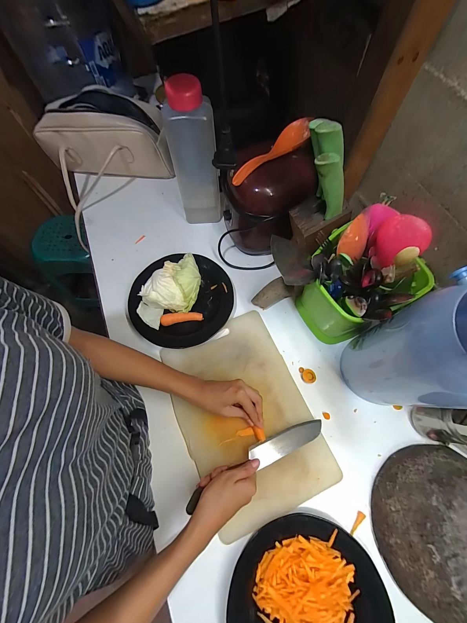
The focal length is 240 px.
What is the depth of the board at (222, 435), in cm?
45.9
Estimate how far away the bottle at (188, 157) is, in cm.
55.4
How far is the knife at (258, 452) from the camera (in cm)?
40.9
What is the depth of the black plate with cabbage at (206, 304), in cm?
52.6
